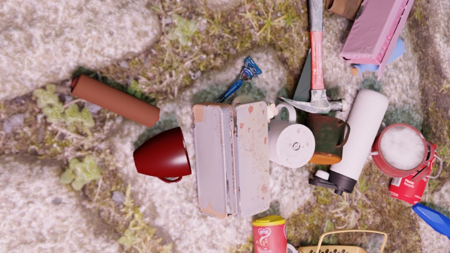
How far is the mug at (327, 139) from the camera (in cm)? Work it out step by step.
Edges: (326, 115), (326, 164)
Physical size parallel to the image plane ≈ 9.9 cm
Apparent size = 164 − 115 = 49 px
Focal length ≈ 530 px
Distance from the camera = focal length × physical size ÷ apparent size = 530 × 9.9 ÷ 49 = 107.1 cm
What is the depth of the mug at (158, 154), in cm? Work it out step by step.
Edges: (135, 166), (186, 151)
Physical size parallel to the image plane ≈ 9.5 cm
Apparent size = √((186 − 135)² + (166 − 151)²) = 53 px
Distance from the camera = focal length × physical size ÷ apparent size = 530 × 9.5 ÷ 53 = 95.0 cm
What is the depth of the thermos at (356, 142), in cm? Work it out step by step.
Edges: (382, 94), (329, 188)
Physical size parallel to the image plane ≈ 22.9 cm
Apparent size = √((382 − 329)² + (188 − 94)²) = 108 px
Distance from the camera = focal length × physical size ÷ apparent size = 530 × 22.9 ÷ 108 = 112.4 cm
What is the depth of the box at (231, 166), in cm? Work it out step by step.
Edges: (236, 100), (241, 216)
Physical size parallel to the image plane ≈ 21.5 cm
Apparent size = √((241 − 236)² + (216 − 100)²) = 116 px
Distance from the camera = focal length × physical size ÷ apparent size = 530 × 21.5 ÷ 116 = 98.2 cm
